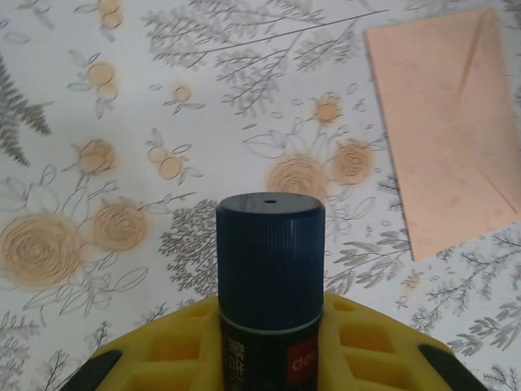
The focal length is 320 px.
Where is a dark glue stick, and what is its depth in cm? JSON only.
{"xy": [270, 232], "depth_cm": 6.2}
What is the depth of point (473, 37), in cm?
22.7
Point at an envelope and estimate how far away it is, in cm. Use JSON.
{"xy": [440, 68], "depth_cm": 22.0}
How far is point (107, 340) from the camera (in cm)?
17.7
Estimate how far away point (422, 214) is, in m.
0.22
